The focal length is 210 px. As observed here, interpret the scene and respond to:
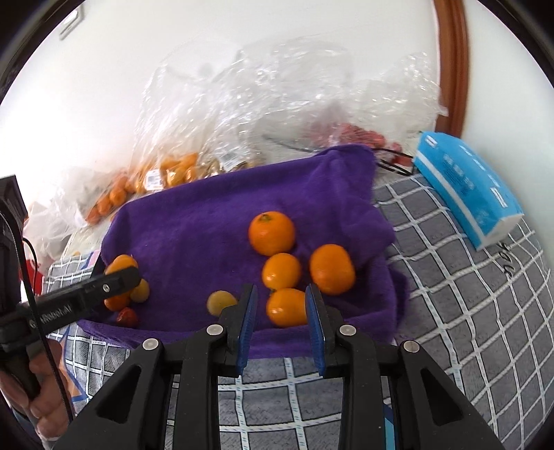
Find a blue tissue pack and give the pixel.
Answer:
(467, 187)

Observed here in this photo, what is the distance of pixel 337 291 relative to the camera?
0.152 m

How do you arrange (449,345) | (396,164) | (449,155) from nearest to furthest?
1. (449,345)
2. (449,155)
3. (396,164)

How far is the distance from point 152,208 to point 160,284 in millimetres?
129

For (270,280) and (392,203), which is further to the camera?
(392,203)

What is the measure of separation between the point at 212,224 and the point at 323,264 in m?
0.156

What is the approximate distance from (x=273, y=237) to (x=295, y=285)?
0.151ft

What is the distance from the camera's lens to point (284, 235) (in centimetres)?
18.9

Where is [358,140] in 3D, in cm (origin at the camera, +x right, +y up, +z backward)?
(11.6, 14.3, -28.2)

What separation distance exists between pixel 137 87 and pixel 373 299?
50.3cm

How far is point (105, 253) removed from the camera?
0.217m

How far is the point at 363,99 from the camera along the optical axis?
0.297 m

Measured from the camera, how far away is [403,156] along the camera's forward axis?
0.275m

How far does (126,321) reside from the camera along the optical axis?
162 mm

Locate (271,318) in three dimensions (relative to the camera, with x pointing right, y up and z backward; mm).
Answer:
(-7, -62, -152)

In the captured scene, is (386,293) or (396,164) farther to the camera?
(396,164)

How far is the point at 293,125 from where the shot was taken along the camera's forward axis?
25.8cm

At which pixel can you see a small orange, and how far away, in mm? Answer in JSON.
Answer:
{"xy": [285, 307], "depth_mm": 147}

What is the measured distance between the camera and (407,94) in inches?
9.95
